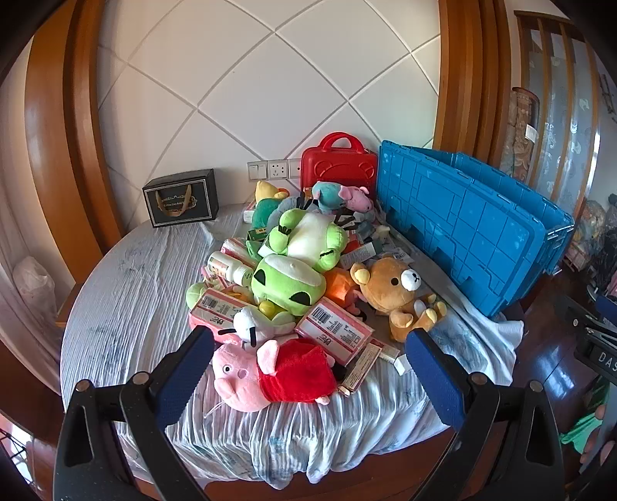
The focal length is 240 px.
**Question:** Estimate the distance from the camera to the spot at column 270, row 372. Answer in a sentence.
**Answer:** From the look of it, the spot at column 270, row 372 is 32.3 centimeters from the camera.

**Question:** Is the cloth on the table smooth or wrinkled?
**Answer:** The cloth is wrinkled, with folds hanging over the table's edge.

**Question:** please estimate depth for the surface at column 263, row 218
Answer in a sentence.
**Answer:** The surface at column 263, row 218 appears at a camera distance of 69.4 centimeters.

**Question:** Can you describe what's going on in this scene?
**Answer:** A pile of plush toys and packaged goods sits on a table covered with a pale, wrinkled cloth. A large blue plastic crate, a red case and a black box stand around the pile, with a white panelled wall and curved wooden trim behind. Dark gripper fingers reach in from the bottom of the view.

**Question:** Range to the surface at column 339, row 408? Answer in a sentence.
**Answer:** The range from the camera to the surface at column 339, row 408 is 34.9 centimeters.

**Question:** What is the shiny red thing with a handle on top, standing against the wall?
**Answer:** It looks like a small red carrying case.

